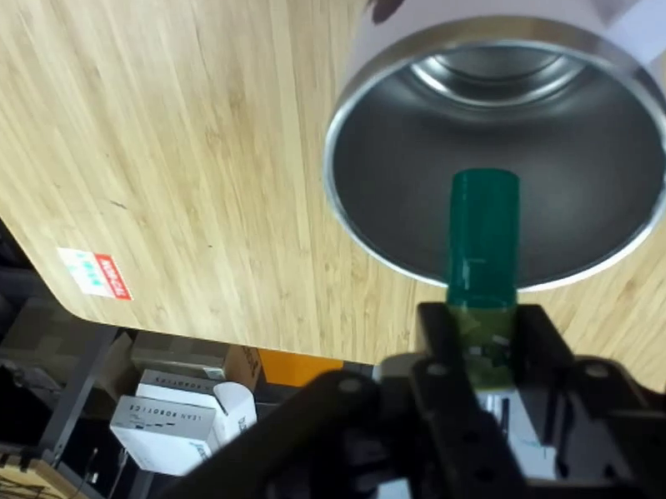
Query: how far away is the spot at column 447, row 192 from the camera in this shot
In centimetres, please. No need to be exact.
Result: 21 centimetres.
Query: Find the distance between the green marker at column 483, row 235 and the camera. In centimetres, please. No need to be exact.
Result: 16 centimetres.
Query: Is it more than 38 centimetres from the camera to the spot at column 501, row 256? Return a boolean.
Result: False
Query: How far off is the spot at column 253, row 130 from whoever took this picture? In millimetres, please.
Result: 284 millimetres.
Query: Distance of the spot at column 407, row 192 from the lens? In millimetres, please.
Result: 201 millimetres.
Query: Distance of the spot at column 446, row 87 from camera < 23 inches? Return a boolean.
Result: True
